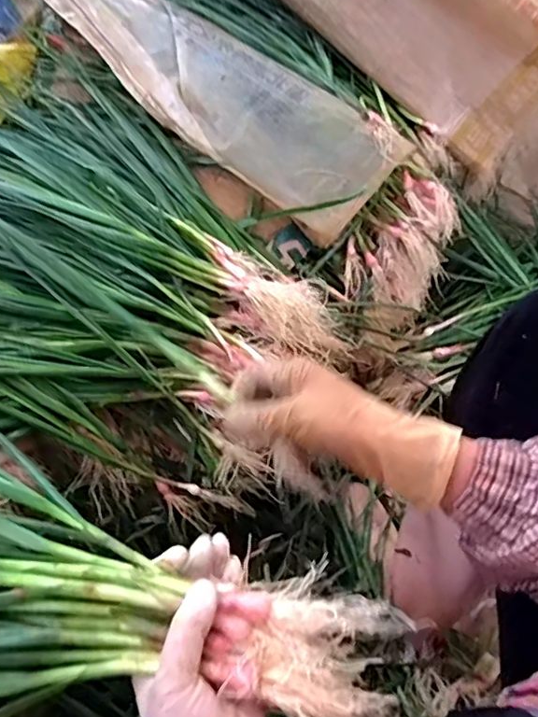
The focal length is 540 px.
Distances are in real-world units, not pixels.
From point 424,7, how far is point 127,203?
492 millimetres

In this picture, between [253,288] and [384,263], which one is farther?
[384,263]

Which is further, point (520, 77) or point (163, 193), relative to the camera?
point (520, 77)

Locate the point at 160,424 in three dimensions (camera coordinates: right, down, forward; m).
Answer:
(-0.116, 0.070, 0.574)

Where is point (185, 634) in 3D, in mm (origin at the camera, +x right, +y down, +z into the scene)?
(-48, 157, 307)

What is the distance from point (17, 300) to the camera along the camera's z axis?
54.1 centimetres

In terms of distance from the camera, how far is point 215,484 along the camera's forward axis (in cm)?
57.0

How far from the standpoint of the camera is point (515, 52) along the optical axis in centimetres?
73.3

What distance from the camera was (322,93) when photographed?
706mm

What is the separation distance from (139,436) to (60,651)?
10.05 inches

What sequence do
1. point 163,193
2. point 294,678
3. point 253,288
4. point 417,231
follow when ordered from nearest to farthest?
point 294,678
point 253,288
point 163,193
point 417,231

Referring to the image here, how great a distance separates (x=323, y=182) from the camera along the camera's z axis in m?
0.664

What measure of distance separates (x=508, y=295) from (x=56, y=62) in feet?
2.288

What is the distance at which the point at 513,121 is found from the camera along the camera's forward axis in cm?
78.2

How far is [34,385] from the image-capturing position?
506 mm

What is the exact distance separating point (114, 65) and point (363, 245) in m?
0.386

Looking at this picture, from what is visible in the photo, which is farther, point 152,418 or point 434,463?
point 152,418

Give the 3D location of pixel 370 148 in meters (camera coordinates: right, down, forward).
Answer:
(0.124, -0.257, 0.669)

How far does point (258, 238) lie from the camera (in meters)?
0.672

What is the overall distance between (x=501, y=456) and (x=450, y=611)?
1.050 feet

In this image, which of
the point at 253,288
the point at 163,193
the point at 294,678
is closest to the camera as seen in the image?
the point at 294,678

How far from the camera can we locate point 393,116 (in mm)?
786

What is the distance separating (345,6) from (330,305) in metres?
0.415
